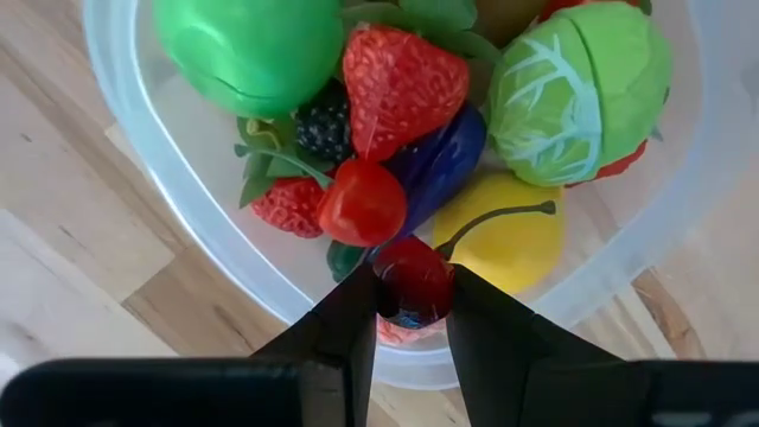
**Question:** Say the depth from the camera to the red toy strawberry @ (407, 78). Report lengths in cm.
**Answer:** 9.9 centimetres.

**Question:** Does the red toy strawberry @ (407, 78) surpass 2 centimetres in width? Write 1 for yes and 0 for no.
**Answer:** 1

